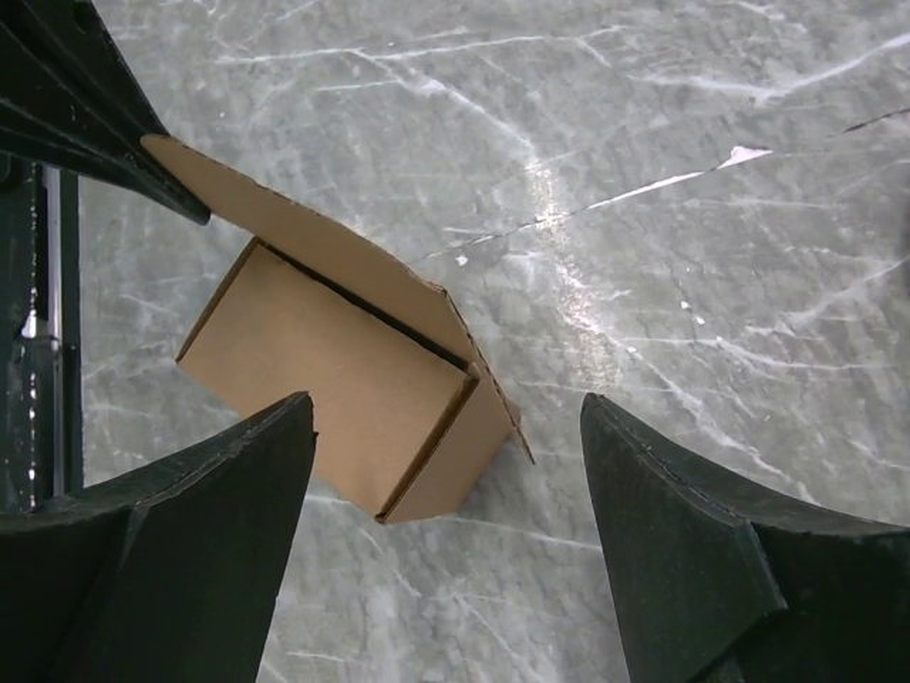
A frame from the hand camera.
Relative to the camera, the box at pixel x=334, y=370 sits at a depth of 0.21 m.
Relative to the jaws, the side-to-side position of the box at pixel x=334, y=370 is 0.04 m left.
